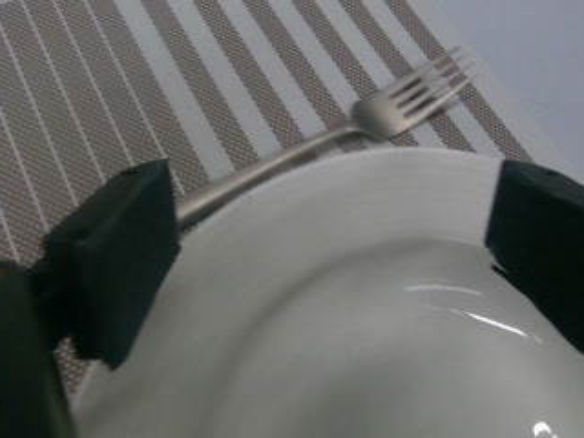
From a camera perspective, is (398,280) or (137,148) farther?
(137,148)

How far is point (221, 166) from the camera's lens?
0.16 meters

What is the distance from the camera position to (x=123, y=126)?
0.544 feet

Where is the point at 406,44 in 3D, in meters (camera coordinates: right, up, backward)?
(0.057, 0.087, -0.194)

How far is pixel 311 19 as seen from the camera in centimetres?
19.4

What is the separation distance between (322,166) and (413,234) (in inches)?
1.49

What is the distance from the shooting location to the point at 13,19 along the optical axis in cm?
17.9

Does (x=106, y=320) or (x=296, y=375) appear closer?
(x=106, y=320)

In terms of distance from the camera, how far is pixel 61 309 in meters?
0.07

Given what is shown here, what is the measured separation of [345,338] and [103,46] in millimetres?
162

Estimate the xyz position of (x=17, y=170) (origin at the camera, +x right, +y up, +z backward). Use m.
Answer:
(-0.105, 0.019, -0.156)

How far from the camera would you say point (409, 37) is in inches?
7.72

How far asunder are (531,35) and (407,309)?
168 millimetres

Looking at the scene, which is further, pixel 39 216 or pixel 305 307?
pixel 39 216

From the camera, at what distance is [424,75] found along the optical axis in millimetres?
188

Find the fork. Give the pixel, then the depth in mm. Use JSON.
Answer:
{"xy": [376, 117], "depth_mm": 176}

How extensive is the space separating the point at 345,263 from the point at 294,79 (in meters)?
0.10

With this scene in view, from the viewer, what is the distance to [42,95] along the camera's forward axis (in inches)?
6.60
